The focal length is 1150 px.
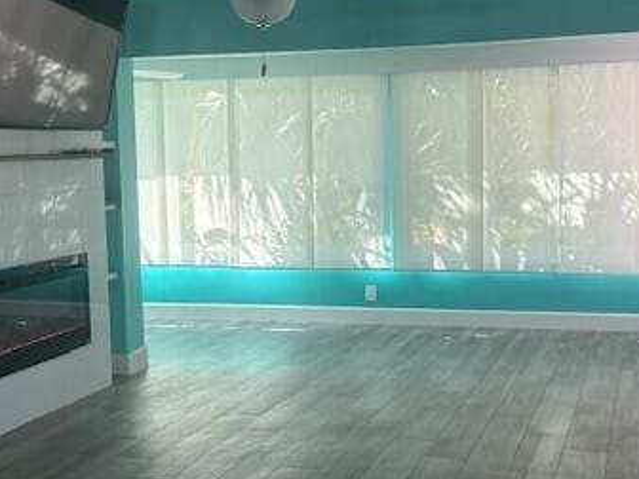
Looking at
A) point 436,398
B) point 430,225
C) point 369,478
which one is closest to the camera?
point 369,478

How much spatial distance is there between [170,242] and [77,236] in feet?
11.2

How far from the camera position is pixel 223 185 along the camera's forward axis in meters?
9.77

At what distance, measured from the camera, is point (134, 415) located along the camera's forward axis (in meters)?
6.20

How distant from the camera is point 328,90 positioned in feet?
30.7

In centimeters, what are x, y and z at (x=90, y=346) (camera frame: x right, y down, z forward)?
(-135, 63, 672)

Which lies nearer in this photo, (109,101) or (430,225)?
(109,101)

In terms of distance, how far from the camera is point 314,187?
9.49 meters

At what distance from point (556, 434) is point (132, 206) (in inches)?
124

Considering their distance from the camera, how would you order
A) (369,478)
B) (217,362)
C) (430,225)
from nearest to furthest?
(369,478) → (217,362) → (430,225)

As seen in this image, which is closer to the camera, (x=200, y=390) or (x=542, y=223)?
(x=200, y=390)

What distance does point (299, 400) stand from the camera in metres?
6.56

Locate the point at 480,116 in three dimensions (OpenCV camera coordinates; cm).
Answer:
(125, -95, 895)

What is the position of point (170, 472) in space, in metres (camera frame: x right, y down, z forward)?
(-0.67, 1.04, 5.10)

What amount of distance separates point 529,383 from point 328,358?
1.53 meters

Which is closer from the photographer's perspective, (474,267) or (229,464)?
(229,464)

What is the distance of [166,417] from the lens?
6.16m

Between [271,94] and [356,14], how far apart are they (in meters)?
2.55

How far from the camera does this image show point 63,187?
21.1ft

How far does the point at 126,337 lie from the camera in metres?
7.27

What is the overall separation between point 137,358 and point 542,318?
3249 millimetres

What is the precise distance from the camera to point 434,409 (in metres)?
6.24

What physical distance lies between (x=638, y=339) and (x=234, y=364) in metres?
2.94
